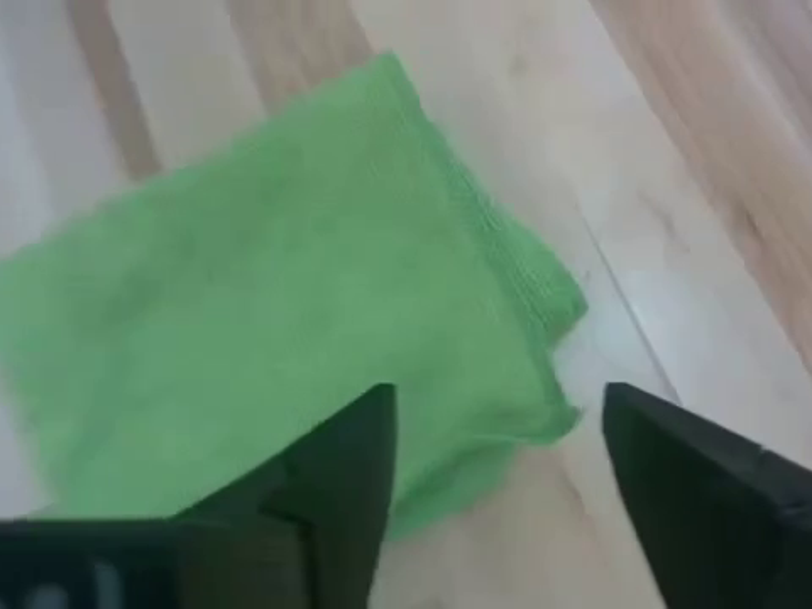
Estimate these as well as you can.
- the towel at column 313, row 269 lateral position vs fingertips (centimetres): 6 to the left
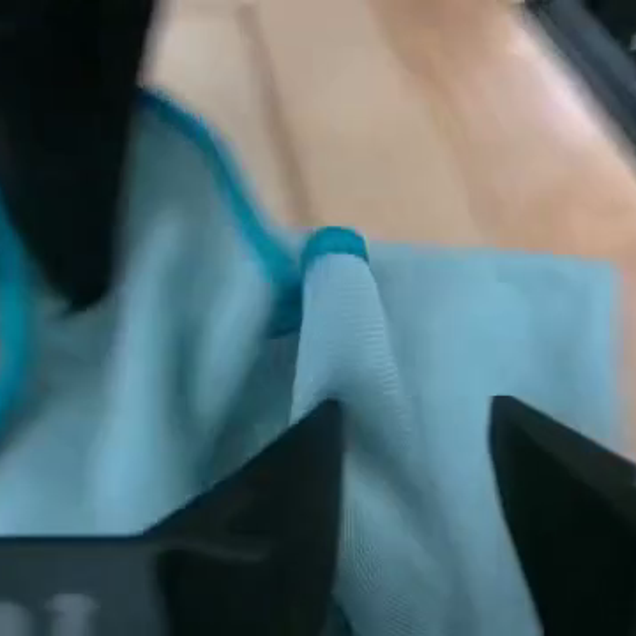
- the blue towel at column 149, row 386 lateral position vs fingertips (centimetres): 6 to the left
